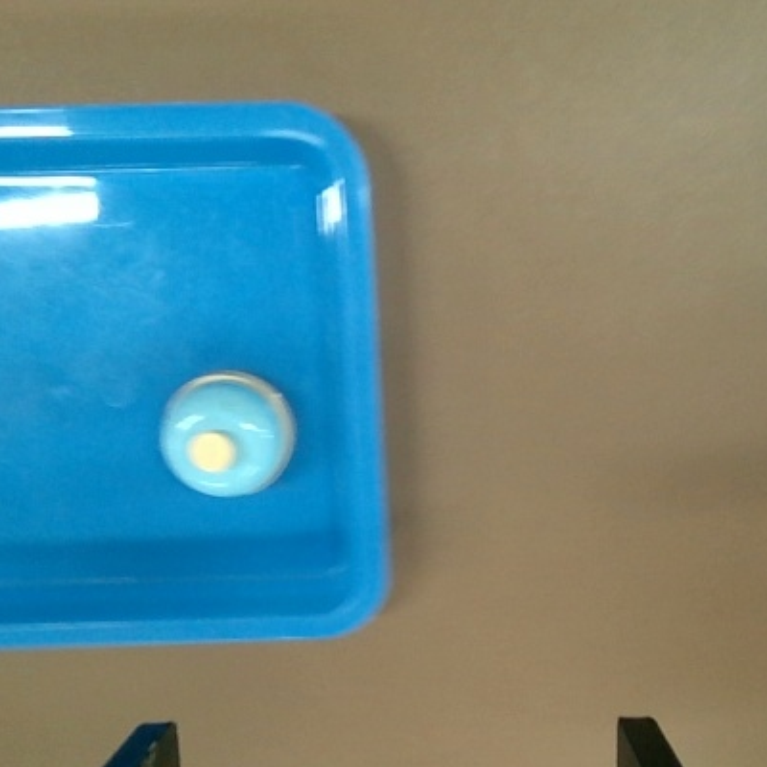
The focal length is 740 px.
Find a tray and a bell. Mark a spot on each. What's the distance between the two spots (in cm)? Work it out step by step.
Tray: at (371, 384), depth ~ 35.9 cm
Bell: at (227, 434), depth ~ 35.1 cm
Offset in the image plane ~ 7.2 cm
Depth offset = 35.9 - 35.1 = 0.8 cm
Total distance = sqrt(offset in the image plane**2 + depth offset**2) = sqrt(7.2**2 + 0.8**2) = 7.2 cm
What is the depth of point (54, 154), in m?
0.339
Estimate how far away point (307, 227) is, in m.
0.364
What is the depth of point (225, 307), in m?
0.375
